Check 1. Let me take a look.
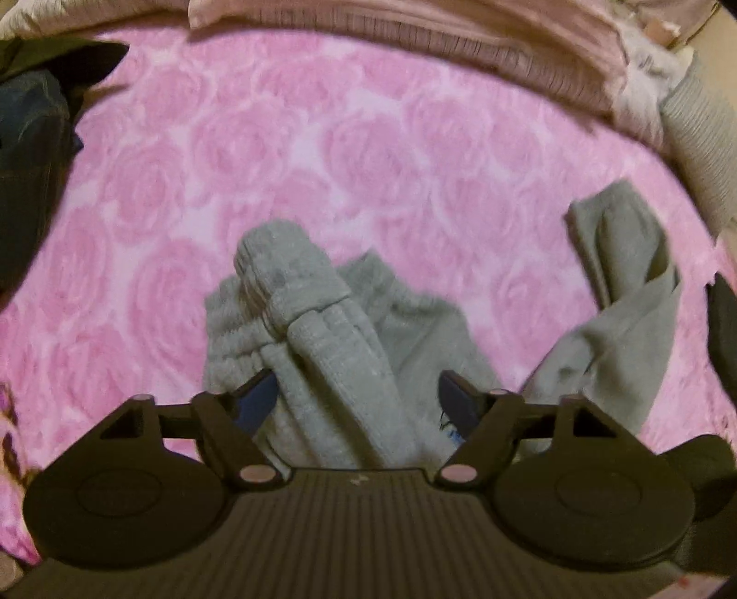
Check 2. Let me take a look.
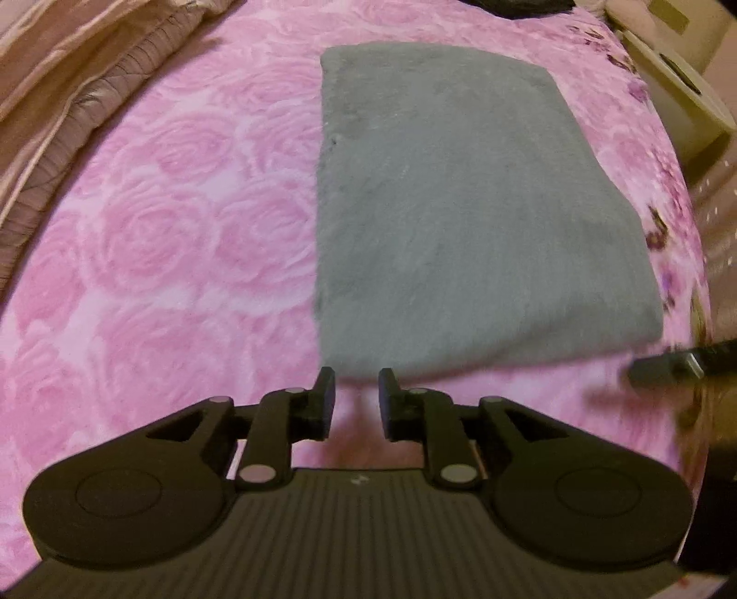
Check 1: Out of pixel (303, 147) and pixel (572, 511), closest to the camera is pixel (572, 511).
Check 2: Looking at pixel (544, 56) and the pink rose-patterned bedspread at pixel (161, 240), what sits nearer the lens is the pink rose-patterned bedspread at pixel (161, 240).
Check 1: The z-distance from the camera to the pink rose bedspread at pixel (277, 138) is 329 mm.
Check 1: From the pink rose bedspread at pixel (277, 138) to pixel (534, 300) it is 322 mm.
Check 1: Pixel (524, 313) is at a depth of 324 mm.
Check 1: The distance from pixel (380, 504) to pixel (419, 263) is 279 mm.
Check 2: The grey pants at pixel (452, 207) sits 207 mm from the camera.
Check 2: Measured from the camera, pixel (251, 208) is 269 mm away.
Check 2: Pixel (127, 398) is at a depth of 209 mm.
